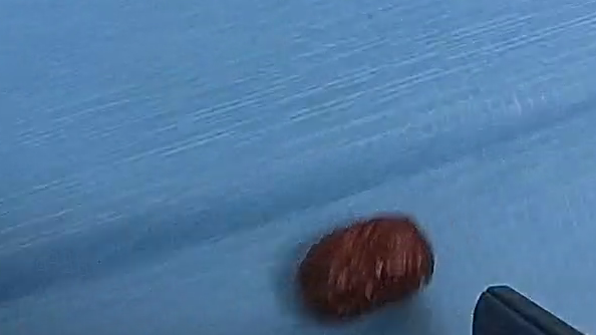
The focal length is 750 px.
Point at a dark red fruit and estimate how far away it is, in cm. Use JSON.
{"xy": [366, 265], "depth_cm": 16.4}
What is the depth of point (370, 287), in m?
0.16
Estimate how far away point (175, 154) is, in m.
0.19
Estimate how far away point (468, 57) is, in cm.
20.0
